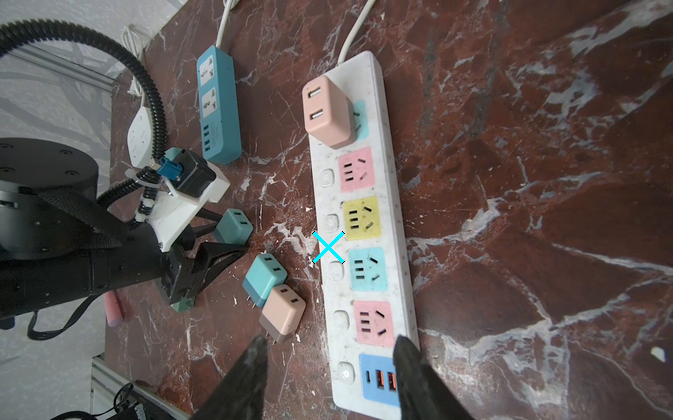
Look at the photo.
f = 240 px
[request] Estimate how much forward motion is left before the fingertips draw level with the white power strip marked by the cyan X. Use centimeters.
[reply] about 12.9cm
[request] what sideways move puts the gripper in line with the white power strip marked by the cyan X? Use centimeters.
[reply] 0.3cm to the right
